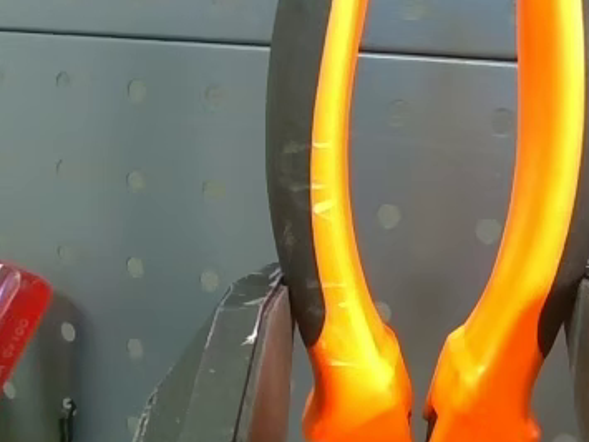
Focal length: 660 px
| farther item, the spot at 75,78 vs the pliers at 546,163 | the spot at 75,78 |
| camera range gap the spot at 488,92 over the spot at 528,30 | 4 cm |
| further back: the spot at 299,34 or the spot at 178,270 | the spot at 178,270 |
